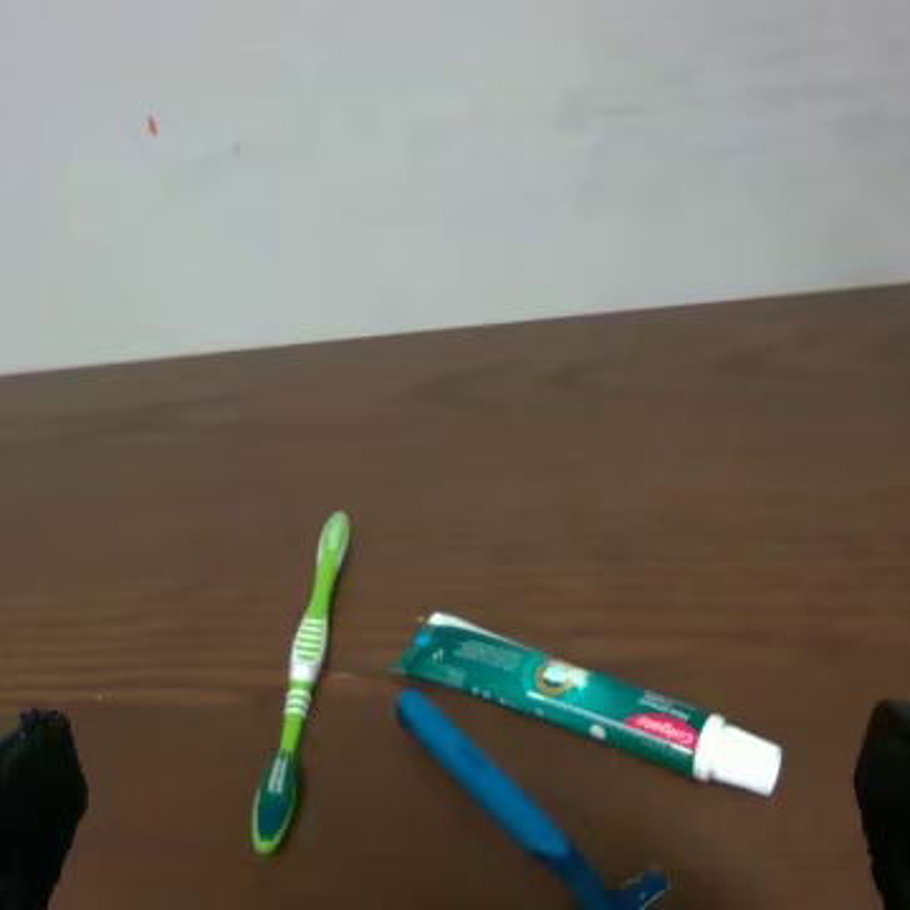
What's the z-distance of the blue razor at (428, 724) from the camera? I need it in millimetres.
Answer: 289
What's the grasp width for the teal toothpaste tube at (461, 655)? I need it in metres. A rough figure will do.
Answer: 0.02
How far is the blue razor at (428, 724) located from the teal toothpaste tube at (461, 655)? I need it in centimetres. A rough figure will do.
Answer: 3
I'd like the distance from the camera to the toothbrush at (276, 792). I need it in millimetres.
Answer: 275
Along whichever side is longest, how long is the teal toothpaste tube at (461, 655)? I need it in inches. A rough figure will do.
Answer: 6
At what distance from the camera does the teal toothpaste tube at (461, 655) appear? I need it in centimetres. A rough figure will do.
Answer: 32
